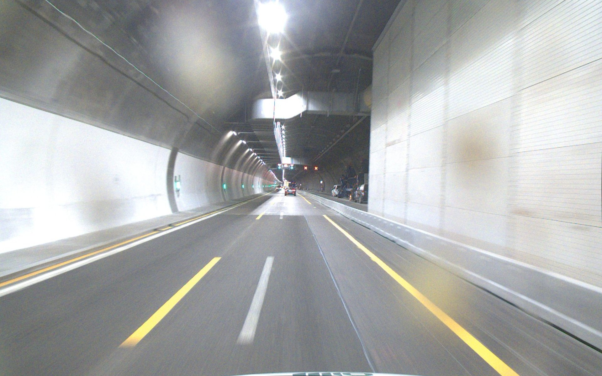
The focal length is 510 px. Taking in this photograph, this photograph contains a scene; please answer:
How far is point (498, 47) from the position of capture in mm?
9714

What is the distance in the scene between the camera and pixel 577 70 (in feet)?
22.8

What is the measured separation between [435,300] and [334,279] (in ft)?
6.21

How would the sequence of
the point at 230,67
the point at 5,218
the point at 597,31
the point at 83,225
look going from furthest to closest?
the point at 230,67 → the point at 83,225 → the point at 5,218 → the point at 597,31

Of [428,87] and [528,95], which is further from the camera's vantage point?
[428,87]

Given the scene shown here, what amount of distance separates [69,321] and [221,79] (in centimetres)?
1909

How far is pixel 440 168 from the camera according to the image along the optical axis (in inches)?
518

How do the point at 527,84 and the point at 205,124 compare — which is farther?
the point at 205,124

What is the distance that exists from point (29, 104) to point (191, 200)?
19124mm

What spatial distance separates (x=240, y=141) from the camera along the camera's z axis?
45.1 meters

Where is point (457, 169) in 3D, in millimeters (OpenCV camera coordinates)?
(3530, -350, 11753)

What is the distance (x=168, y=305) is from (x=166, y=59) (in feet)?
39.3

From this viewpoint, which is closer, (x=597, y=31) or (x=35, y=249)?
(x=597, y=31)

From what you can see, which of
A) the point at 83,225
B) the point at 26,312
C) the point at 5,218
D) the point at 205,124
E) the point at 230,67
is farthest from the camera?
the point at 205,124

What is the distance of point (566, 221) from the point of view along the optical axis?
7088mm

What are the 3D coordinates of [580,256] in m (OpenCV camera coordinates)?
(3.66, 0.91, 6.75)

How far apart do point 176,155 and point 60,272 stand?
17.9 meters

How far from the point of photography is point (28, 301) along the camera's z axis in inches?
264

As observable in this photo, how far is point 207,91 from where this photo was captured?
23798 mm

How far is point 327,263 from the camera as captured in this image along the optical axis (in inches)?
391

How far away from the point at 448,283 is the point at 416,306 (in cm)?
168

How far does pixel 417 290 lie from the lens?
7.48 meters

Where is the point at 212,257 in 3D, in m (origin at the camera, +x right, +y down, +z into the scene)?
(-2.00, 1.48, 10.87)
